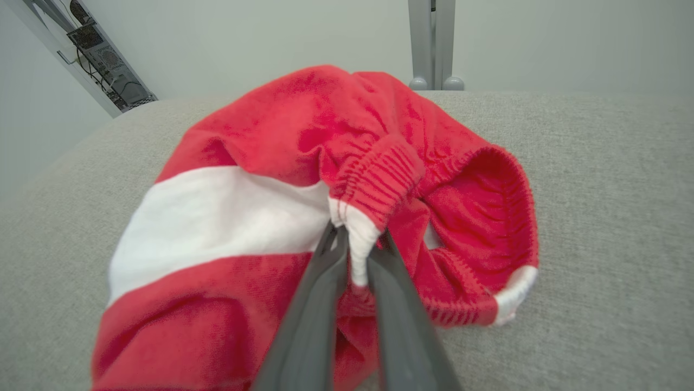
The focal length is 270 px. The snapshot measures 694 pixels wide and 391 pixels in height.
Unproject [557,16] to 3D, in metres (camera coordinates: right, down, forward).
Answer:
(0.317, -0.267, 0.387)

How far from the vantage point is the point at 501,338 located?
12.1cm

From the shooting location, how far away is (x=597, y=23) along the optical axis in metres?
0.374

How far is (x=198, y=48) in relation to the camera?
0.706 m

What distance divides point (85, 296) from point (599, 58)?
2.273 feet

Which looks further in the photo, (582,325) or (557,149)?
(557,149)

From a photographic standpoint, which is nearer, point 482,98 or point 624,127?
point 624,127

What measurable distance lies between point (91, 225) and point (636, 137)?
18.56 inches

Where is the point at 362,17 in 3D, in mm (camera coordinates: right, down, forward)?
(30, -331, 498)

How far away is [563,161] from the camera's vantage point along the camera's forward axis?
0.186 m

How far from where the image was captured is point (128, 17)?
28.13 inches

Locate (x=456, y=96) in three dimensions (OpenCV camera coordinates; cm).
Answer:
(11.3, -10.1, 27.7)

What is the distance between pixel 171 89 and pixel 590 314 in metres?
1.113

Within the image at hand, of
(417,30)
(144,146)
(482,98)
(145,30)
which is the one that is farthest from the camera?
(145,30)

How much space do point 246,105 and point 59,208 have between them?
1.072 ft

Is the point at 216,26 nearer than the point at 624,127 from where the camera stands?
No

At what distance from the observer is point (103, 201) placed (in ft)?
0.896

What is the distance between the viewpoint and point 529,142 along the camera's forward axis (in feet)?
0.678

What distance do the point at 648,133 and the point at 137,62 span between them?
46.54 inches

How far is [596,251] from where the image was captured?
138 mm

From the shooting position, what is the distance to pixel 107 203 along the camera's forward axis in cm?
26.7

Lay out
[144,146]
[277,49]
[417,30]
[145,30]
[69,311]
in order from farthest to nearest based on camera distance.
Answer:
[145,30]
[277,49]
[417,30]
[144,146]
[69,311]

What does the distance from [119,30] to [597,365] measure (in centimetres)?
116.7
